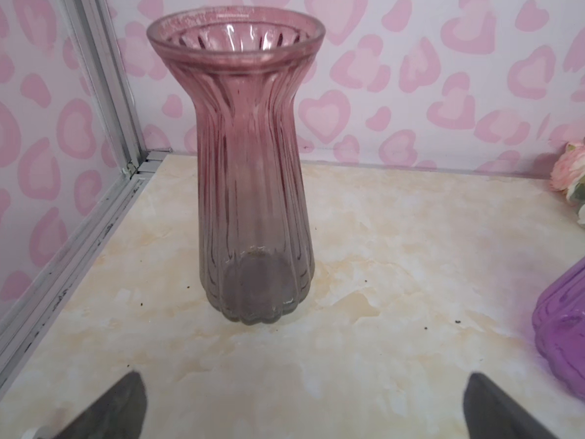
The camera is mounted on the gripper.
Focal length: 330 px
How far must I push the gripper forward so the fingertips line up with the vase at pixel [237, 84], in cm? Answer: Approximately 11.1 cm.
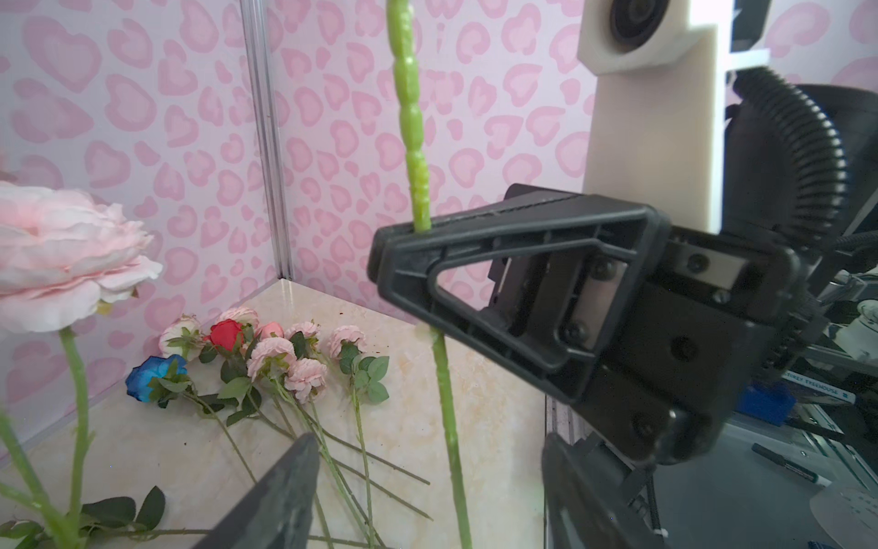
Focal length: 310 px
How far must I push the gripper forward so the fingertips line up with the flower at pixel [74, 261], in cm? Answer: Approximately 5.8 cm.
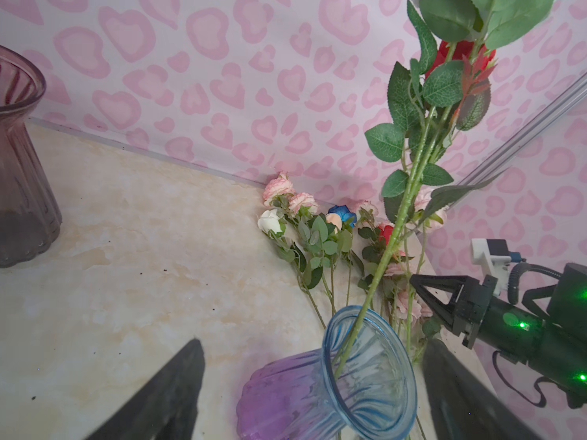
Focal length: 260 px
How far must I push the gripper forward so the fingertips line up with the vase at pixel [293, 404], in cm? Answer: Approximately 9.4 cm.
